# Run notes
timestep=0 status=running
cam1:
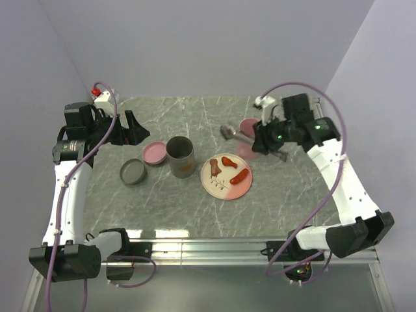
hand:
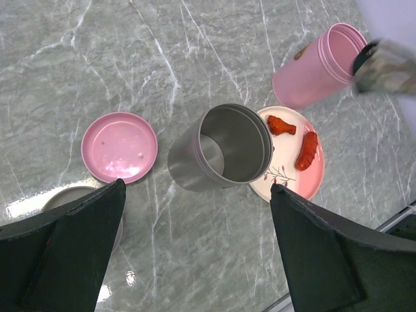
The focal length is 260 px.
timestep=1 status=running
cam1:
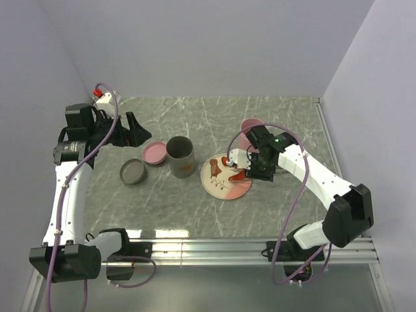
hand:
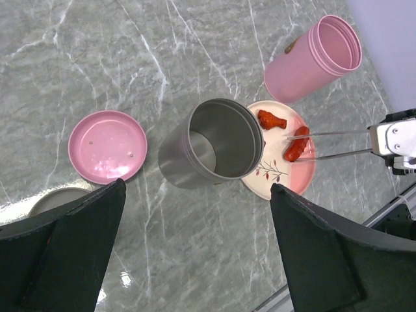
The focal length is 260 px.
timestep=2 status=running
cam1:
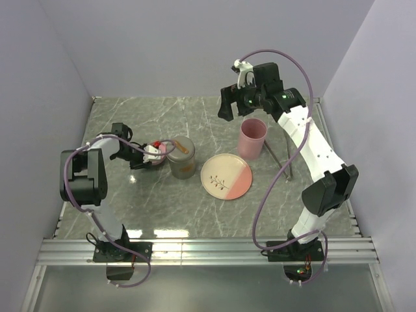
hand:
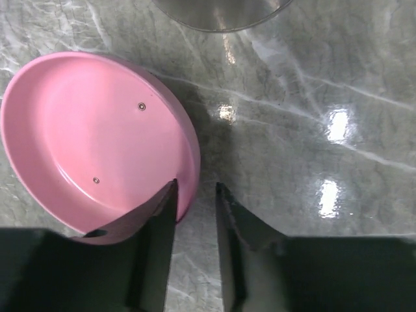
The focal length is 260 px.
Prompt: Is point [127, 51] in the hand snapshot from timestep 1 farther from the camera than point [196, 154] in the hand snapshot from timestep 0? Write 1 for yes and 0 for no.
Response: 1

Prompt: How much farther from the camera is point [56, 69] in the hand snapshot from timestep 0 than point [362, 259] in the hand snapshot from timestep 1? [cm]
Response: 33.8 centimeters

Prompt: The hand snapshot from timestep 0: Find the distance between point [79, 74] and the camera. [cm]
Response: 41.1 centimeters

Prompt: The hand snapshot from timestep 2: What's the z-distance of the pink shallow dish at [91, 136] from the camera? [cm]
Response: 15.8 centimeters

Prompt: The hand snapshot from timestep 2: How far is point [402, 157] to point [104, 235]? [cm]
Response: 15.2 centimeters

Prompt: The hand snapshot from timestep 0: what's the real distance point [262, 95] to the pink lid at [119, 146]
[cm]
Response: 31.4 centimeters

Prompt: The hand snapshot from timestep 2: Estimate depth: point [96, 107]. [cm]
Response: 14.7 centimeters

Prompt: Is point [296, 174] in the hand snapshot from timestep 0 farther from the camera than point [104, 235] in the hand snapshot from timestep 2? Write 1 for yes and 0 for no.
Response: 1

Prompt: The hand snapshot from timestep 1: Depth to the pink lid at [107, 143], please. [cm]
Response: 39.5 centimeters

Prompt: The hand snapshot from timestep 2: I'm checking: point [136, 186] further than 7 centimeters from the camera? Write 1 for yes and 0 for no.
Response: 1

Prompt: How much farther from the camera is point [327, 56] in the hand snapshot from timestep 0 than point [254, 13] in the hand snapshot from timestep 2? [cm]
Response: 29.2 centimeters

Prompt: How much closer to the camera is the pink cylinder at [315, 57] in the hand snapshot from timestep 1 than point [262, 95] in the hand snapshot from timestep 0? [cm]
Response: 11.0 centimeters

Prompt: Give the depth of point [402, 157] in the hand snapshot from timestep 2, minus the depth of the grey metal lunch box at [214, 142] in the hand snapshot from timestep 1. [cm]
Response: -31.0 centimeters

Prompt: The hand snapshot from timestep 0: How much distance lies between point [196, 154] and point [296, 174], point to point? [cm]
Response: 29.8 centimeters

